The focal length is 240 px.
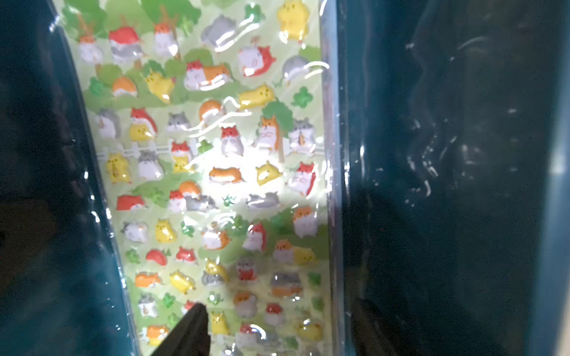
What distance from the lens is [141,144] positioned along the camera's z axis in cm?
10.8

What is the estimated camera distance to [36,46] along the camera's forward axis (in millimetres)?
94

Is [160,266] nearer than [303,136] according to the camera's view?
No

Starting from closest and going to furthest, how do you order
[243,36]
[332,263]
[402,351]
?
[402,351]
[243,36]
[332,263]

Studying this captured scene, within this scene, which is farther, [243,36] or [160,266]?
[160,266]

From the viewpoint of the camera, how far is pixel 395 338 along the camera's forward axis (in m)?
0.072

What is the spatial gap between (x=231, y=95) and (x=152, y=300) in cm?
10.6

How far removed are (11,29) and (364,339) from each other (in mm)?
160

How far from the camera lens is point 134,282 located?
0.413ft

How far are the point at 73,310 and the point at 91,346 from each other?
2.2 centimetres

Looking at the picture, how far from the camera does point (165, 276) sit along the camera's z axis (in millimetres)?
123

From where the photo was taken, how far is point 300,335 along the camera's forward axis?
12.0cm

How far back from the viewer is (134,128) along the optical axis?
0.106 meters

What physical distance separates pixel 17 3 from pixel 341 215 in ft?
0.472

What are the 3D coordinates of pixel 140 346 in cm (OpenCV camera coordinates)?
(-8.0, 8.8, 13.4)

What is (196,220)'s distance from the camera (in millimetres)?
114

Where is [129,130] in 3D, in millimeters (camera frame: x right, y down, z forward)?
(-69, -19, 107)

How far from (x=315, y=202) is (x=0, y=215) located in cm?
11.8

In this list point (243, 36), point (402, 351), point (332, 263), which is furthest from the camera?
point (332, 263)

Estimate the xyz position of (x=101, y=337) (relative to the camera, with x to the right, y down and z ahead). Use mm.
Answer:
(-94, 76, 123)

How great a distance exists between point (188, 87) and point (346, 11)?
6.5 centimetres

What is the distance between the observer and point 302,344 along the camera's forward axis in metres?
0.121

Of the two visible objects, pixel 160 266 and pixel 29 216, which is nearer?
pixel 29 216
